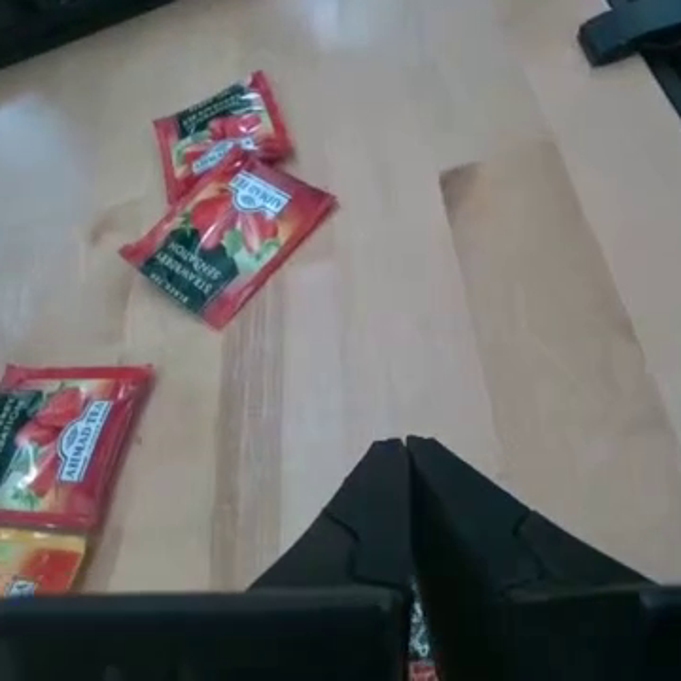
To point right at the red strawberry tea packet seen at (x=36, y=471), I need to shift 4.9 inches to the left and 2.6 inches down.
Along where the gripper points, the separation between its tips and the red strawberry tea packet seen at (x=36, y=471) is 3.9 inches.
